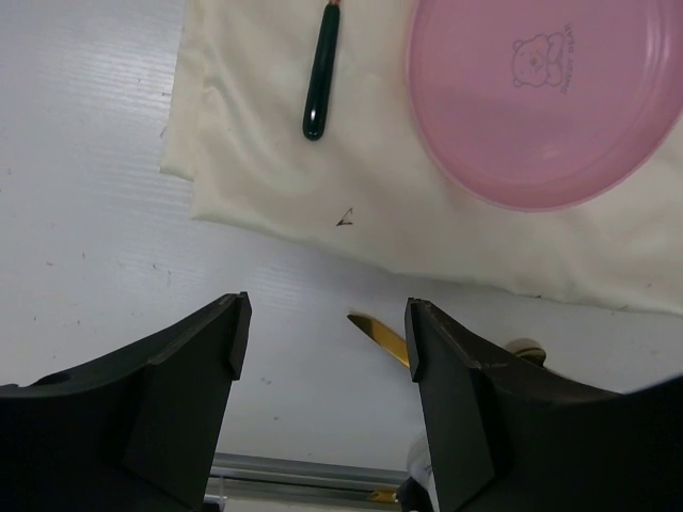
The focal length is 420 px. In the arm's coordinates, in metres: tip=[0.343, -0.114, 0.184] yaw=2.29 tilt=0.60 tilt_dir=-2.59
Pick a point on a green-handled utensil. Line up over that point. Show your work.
Green-handled utensil: pixel (320, 74)
Spot straight below the gripper: (311, 222)
Error right in the picture ≈ 0.009 m
Error up in the picture ≈ 0.096 m
Picture right, in the arm's axes = (cos(yaw), sin(yaw)) = (cos(2.29), sin(2.29)) = (-0.659, 0.752)
Picture up, in the arm's axes = (-sin(yaw), cos(yaw)) = (-0.752, -0.659)
Move = error right * picture right + error up * picture up = 0.009 * (-0.659, 0.752) + 0.096 * (-0.752, -0.659) = (-0.078, -0.056) m
New position = tip + move = (0.343, -0.114) + (-0.078, -0.056) = (0.265, -0.170) m
Distance to move = sqrt((-0.078)^2 + (-0.056)^2) = 0.096 m
Already lined up (within 0.02 m)? 0.096 >= 0.02, so no
